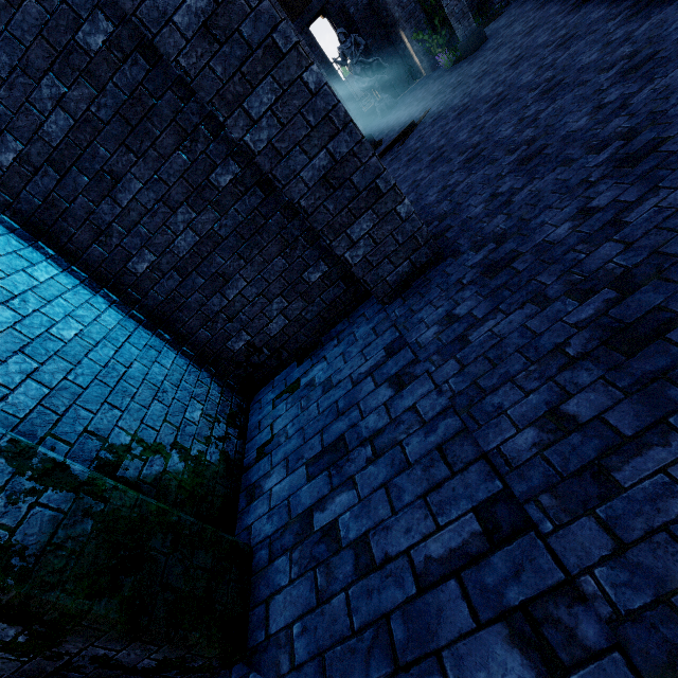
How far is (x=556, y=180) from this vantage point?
368 centimetres

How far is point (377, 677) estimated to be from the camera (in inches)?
72.0

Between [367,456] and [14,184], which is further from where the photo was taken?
[14,184]

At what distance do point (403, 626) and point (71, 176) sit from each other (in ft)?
16.4

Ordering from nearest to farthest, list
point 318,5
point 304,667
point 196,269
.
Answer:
point 304,667, point 196,269, point 318,5

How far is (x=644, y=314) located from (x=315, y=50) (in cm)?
2162

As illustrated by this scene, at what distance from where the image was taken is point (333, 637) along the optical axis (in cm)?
212

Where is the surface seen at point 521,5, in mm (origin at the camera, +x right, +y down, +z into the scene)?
(6414, -11694, 11898)

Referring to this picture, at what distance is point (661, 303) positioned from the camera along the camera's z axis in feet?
6.87

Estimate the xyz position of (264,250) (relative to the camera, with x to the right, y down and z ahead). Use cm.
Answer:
(-95, -113, 432)

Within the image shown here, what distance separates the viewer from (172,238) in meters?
4.09

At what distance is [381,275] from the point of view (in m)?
4.19

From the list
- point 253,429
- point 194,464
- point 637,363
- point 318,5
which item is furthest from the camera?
point 318,5

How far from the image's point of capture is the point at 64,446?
267 cm

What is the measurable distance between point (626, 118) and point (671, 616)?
14.6ft

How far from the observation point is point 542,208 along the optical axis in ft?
11.5

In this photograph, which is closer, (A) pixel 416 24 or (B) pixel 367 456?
(B) pixel 367 456

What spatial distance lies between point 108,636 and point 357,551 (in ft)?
5.16

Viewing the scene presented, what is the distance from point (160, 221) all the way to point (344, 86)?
752 inches

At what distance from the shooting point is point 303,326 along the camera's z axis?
4902mm

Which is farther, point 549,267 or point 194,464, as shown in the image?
point 194,464

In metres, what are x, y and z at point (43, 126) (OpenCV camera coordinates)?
(-2.98, -2.15, 3.43)

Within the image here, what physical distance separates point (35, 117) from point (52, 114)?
0.16 meters
